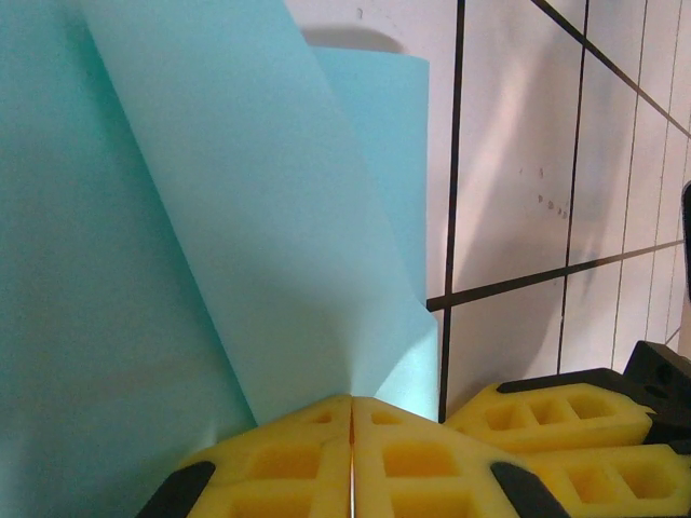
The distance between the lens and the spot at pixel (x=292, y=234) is 0.076 m.
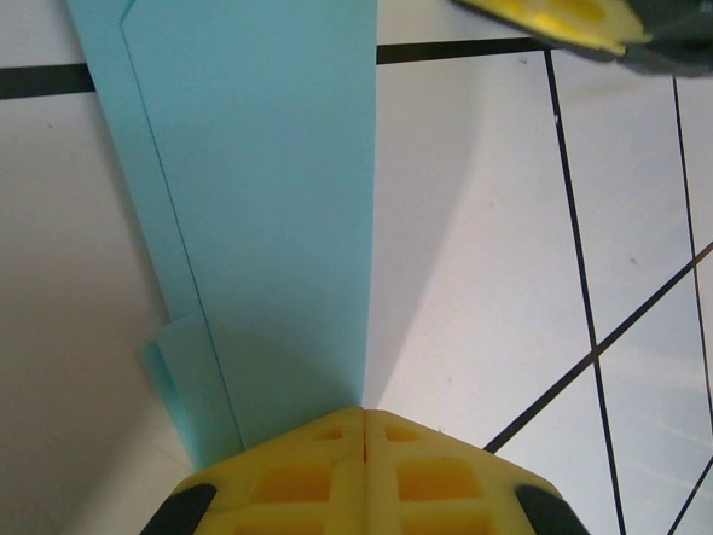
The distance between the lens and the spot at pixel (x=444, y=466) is 0.072 m.
